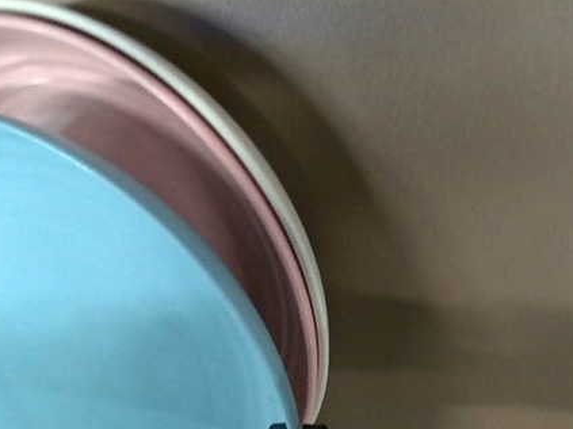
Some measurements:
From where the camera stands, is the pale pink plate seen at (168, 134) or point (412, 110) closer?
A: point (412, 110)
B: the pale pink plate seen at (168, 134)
A
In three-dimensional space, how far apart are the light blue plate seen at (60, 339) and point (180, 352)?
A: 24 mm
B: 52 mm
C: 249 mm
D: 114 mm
B
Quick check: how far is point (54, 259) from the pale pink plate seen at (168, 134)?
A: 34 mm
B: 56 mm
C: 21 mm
B
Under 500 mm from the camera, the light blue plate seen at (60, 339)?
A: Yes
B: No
A
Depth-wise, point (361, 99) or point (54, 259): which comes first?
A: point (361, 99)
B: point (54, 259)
A
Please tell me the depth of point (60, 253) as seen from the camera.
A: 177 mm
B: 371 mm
A
